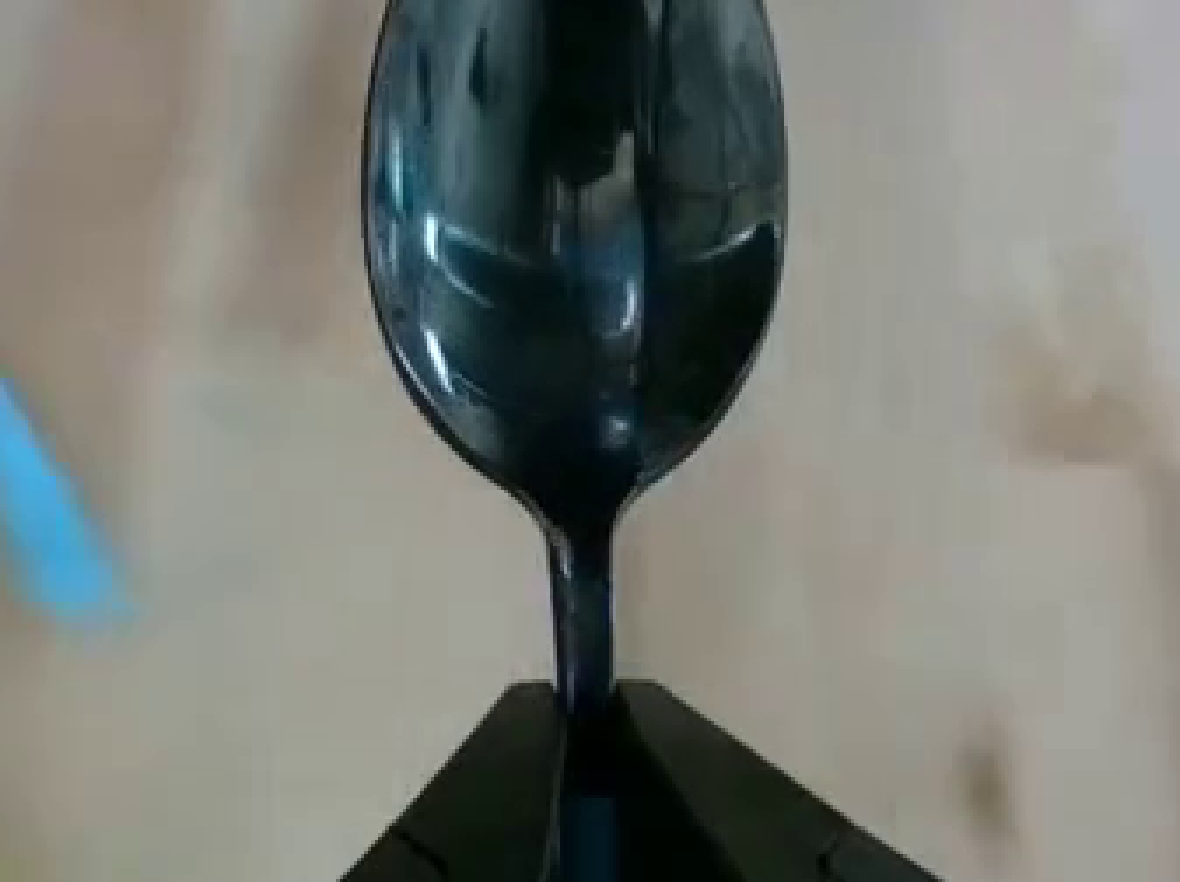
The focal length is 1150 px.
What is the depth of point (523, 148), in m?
0.097
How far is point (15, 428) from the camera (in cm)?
23.0
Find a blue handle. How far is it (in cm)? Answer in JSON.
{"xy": [57, 547], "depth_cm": 21.6}
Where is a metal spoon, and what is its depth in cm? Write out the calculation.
Pixel: (579, 106)
Edge pixels: (386, 330), (765, 330)
Apparent size = 765 − 386 = 379 px
Physical size ≈ 3.5 cm
Distance from the camera = focal length × physical size / apparent size = 1150 × 3.5 / 379 = 10.6 cm
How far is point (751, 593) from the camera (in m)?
0.224
